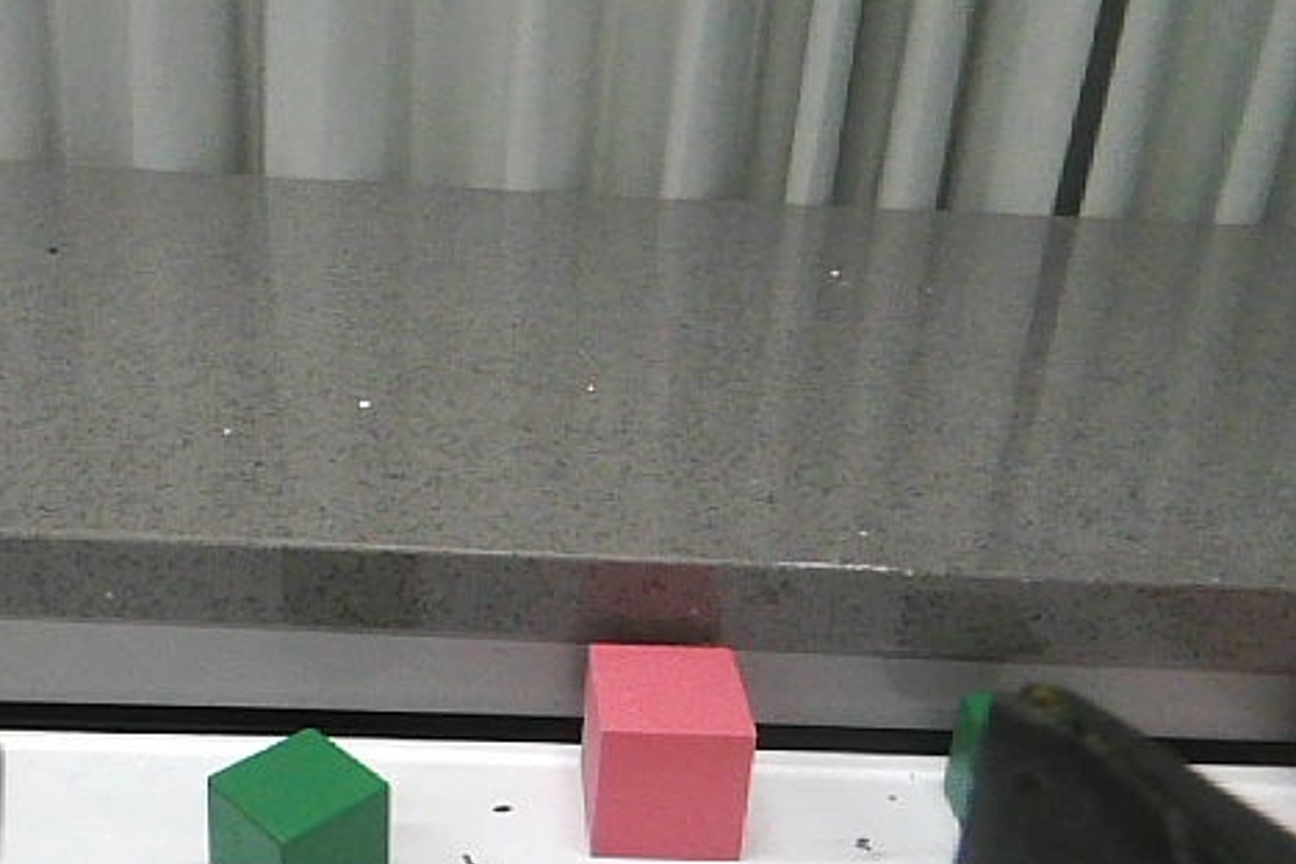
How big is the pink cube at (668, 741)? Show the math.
Actual span ~ 8.2 cm
Opposite edges: (668, 646), (668, 857)
Apparent span = 857 - 646 = 211 px
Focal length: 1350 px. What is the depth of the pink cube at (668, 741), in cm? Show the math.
Distance = focal length * actual span / apparent span = 1350 * 8.2 / 211 = 52.5 cm
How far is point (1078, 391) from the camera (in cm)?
75.9
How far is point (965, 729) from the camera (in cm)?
56.0
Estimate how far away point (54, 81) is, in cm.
110.3
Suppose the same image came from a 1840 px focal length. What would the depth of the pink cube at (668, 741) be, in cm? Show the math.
Distance = focal length * actual span / apparent span = 1840 * 8.2 / 211 = 71.5 cm
